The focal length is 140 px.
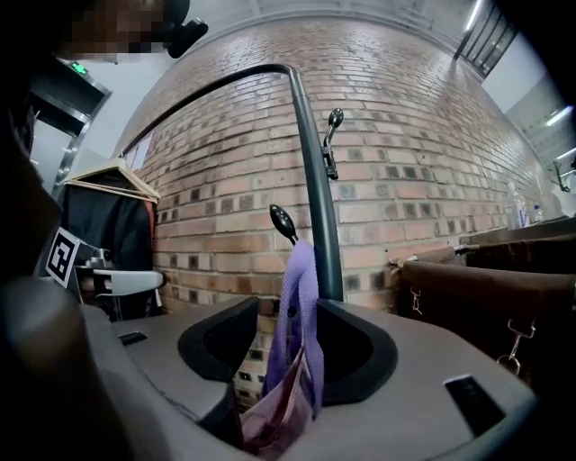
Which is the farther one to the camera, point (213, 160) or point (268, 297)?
point (213, 160)

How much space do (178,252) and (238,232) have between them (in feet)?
0.916

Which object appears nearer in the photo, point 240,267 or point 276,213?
point 276,213

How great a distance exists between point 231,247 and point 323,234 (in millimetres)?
337

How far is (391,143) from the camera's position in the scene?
14.05 inches

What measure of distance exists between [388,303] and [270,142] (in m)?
0.625

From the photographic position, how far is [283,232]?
142 mm

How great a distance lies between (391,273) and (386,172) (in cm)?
30.1

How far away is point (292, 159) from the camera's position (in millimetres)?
399

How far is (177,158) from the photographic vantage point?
49.8cm

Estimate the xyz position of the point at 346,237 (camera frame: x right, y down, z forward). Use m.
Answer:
(0.155, 0.021, 0.349)

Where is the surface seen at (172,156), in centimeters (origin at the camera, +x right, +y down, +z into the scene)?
(-58.0, -36.7, 51.0)

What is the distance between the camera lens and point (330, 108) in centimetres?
40.6

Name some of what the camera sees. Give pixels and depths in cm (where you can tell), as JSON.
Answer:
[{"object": "strap", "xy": [302, 307]}, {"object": "hanger", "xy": [122, 187]}, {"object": "hook", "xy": [282, 221], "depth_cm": 14.0}]

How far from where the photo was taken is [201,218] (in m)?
0.428

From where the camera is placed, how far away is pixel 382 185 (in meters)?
0.348

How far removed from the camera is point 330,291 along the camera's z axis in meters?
0.121

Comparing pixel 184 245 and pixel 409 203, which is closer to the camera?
pixel 409 203
